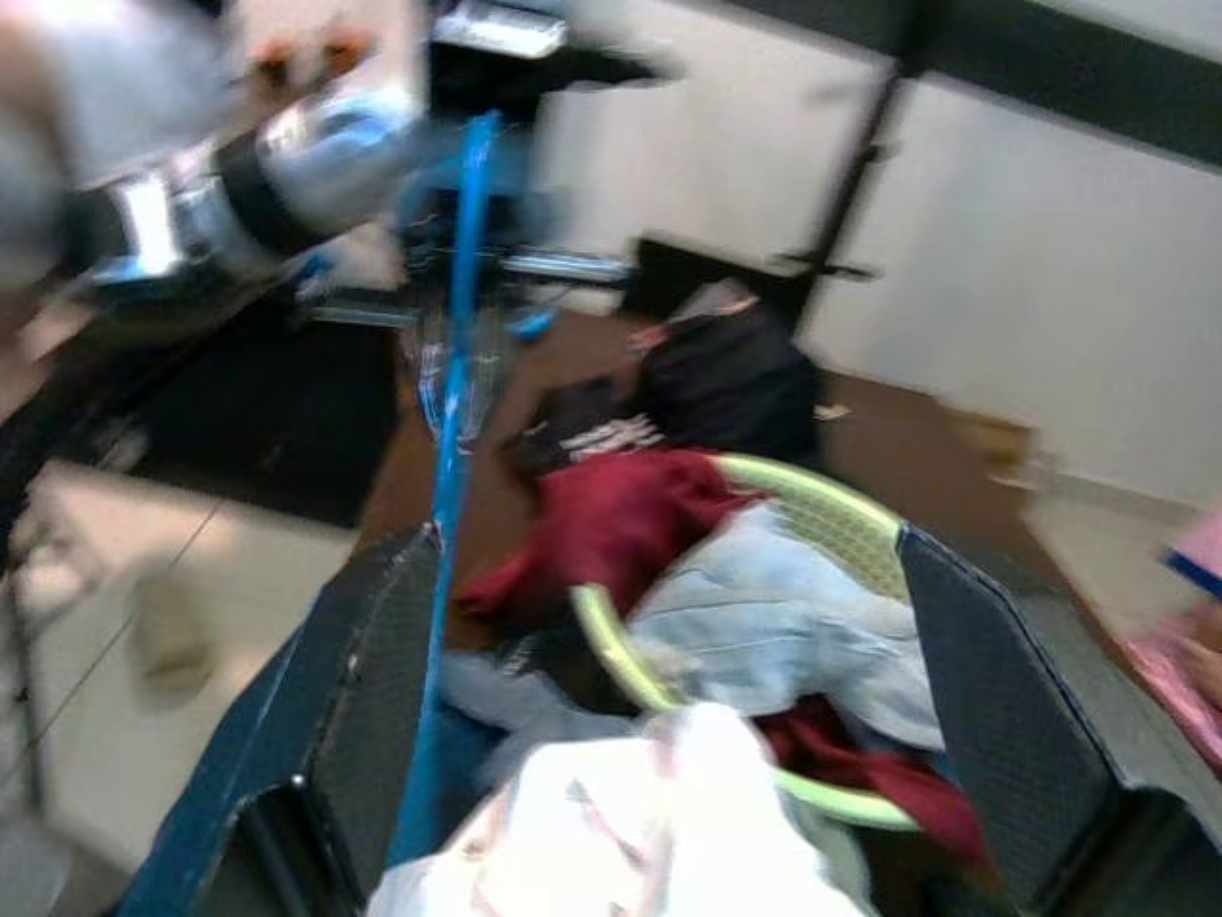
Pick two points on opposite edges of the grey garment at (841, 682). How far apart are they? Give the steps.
True span ~ 17.7 cm
Edge pixels: (679, 562), (932, 750)
Apparent span = sqrt((932 - 679)**2 + (750 - 562)**2) = 315 px
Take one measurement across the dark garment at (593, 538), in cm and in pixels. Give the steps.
True span ~ 18.5 cm
Edge pixels: (500, 622), (691, 451)
Apparent span = sqrt((691 - 500)**2 + (622 - 451)**2) = 256 px
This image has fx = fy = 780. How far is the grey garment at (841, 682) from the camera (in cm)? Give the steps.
Depth = focal length * true span / apparent span = 780 * 17.7 / 315 = 43.8 cm
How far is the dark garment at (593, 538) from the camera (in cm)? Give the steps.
Depth = focal length * true span / apparent span = 780 * 18.5 / 256 = 56.4 cm
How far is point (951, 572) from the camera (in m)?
0.096
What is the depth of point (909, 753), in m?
0.415
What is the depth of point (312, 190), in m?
0.353
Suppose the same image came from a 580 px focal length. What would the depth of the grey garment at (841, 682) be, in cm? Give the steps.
Depth = focal length * true span / apparent span = 580 * 17.7 / 315 = 32.6 cm
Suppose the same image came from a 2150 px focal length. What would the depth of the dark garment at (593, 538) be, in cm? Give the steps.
Depth = focal length * true span / apparent span = 2150 * 18.5 / 256 = 155.4 cm
